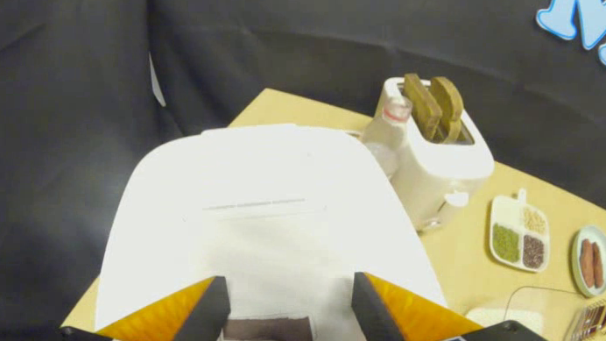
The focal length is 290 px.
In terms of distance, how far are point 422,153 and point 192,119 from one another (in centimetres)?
78.1

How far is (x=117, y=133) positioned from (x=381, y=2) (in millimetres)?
774

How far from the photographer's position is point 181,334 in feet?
0.290

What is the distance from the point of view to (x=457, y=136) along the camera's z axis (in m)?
0.371

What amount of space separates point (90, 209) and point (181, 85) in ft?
1.709

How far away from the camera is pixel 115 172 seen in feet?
2.296

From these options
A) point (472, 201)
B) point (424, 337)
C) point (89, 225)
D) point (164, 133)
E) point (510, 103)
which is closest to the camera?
point (424, 337)

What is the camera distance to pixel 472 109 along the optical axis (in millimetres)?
604

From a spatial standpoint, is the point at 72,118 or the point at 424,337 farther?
the point at 72,118

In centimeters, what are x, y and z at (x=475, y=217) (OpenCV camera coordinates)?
(33.0, 10.4, 45.2)

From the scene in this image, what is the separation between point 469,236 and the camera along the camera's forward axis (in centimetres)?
42.4

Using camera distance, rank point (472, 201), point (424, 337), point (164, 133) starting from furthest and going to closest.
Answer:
point (164, 133)
point (472, 201)
point (424, 337)

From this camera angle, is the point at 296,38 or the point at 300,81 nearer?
the point at 296,38

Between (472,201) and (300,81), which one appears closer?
(472,201)

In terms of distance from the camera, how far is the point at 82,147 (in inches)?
22.46

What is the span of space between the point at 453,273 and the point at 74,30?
0.942 meters

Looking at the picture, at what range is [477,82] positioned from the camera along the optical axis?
54.5 cm

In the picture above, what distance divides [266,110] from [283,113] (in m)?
0.042

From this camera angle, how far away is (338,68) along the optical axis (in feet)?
2.058

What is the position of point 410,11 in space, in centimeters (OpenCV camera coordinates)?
(23.4, -37.7, 47.1)

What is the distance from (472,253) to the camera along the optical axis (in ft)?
1.306

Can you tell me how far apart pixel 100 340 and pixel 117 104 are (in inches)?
29.82

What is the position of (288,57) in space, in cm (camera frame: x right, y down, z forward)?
(-3.3, -31.5, 63.4)
